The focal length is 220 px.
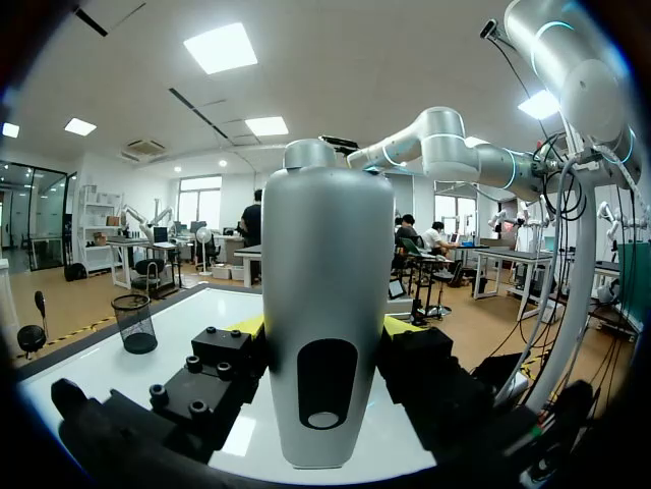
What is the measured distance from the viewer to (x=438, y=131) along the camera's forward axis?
0.401 m

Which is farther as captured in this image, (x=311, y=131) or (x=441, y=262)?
(x=311, y=131)

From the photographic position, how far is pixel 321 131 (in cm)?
340.8

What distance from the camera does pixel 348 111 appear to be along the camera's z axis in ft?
8.718

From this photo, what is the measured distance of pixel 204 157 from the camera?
395.6cm

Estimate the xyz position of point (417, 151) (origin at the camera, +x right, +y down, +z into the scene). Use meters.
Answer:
(0.266, -0.248, 0.543)

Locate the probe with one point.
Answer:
(327, 336)

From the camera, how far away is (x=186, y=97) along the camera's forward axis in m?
1.849

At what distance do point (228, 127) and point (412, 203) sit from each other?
4.436 m

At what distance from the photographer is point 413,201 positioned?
505.4cm

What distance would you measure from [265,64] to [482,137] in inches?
137.58

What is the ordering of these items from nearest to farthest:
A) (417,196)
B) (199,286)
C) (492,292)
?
(199,286) < (492,292) < (417,196)

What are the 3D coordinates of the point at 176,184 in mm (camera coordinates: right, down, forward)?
(-4620, -1641, 5393)

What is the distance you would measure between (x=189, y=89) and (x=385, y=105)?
249.5cm

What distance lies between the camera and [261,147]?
381.0 cm

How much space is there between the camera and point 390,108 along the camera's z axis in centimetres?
245.6

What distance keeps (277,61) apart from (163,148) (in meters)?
3.302

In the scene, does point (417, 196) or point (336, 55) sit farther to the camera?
point (417, 196)
